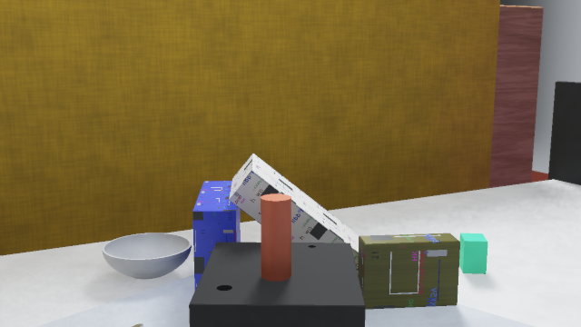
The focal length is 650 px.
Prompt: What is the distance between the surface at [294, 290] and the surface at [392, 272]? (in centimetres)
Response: 14.5

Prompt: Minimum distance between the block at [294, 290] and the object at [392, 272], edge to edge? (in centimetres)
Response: 1.3

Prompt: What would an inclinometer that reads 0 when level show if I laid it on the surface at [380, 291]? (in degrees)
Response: 90

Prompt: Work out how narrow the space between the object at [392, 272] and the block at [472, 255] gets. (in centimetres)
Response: 6.9

